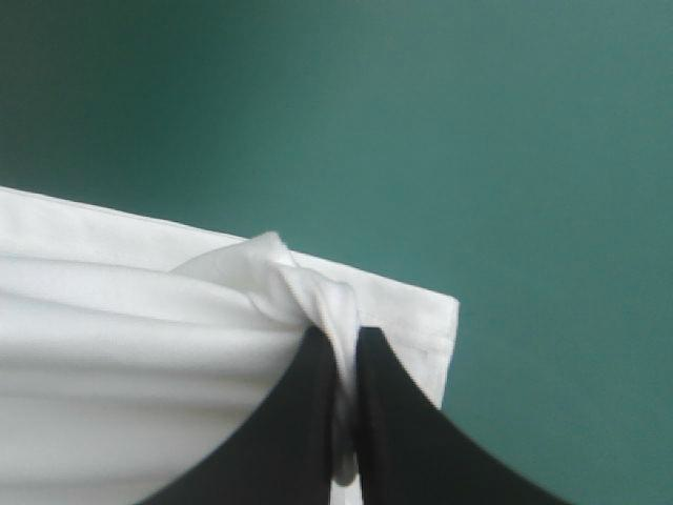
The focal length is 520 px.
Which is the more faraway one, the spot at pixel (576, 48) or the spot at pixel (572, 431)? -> the spot at pixel (576, 48)
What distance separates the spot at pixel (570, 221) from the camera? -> 0.227 m
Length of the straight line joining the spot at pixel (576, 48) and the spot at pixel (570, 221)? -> 0.088 m
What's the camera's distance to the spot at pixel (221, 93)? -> 0.219 m
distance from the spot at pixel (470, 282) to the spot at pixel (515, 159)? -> 0.061 m
